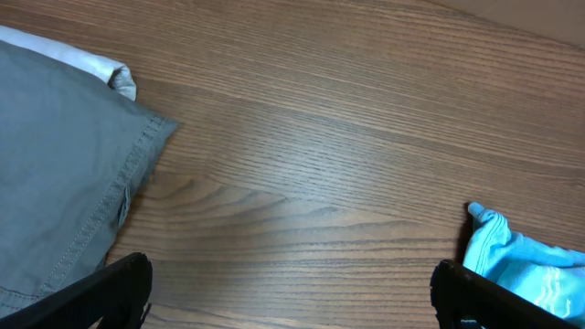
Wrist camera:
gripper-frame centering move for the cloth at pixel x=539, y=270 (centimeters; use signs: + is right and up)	(26.1, -16.4)
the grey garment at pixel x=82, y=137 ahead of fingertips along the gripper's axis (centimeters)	13.2
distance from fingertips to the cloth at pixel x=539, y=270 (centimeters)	34.7
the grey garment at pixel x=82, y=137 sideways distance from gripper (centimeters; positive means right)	-15.5
